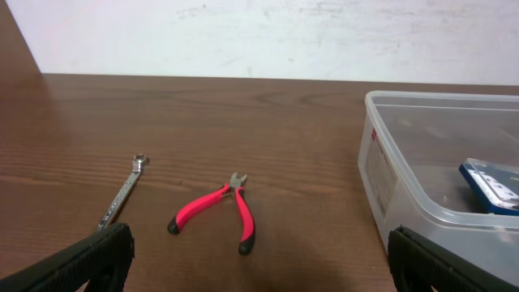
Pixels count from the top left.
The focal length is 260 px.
Q: Lateral offset direction of the container @ (x=430, y=130) relative to the TCP: left or right?
A: My answer: right.
Q: Relative to the gripper, is the silver wrench @ (x=141, y=161) on the left? (yes/no)
A: yes
Q: how much further forward from the jaw tips to the container @ (x=430, y=130)
(in m)
A: The container @ (x=430, y=130) is 0.23 m ahead.
Q: If the hand keeps moving straight where it points, how far until the fingertips are level with the silver wrench @ (x=141, y=161)? (in m)
A: 0.23 m in the pointing direction.
